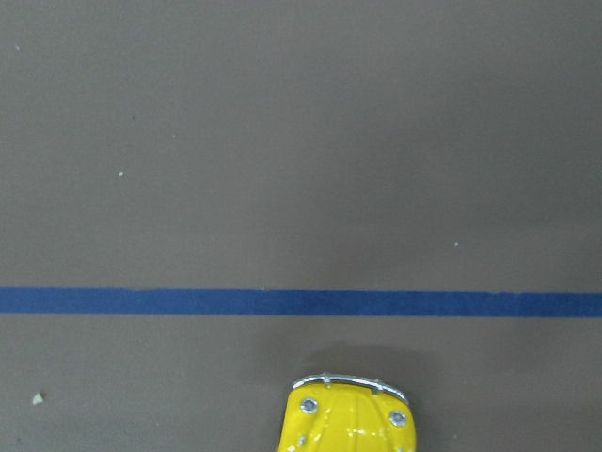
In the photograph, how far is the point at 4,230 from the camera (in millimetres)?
162

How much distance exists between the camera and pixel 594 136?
0.167 m

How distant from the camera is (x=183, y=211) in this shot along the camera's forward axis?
0.164 m

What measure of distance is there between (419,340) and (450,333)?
12 mm

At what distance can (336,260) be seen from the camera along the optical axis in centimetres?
16.8

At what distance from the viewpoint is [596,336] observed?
0.574 feet

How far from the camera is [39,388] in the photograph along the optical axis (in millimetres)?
169

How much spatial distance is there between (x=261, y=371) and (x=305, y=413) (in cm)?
2.6

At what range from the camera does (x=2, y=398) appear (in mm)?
168

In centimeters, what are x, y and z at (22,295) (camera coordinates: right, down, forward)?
(-10.5, 2.5, 16.5)

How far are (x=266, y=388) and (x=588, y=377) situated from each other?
0.131 metres

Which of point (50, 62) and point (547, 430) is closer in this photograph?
point (50, 62)

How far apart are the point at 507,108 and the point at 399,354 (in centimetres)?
10.3

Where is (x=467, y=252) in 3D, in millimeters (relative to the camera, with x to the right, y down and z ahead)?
(65, 10, 169)

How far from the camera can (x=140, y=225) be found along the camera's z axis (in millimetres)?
163

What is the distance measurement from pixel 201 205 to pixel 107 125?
1.75 inches

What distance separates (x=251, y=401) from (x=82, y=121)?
0.406 ft

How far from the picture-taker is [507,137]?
16.5 cm

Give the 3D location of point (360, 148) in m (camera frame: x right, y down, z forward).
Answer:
(0.022, -0.030, 0.164)

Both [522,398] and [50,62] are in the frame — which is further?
[522,398]
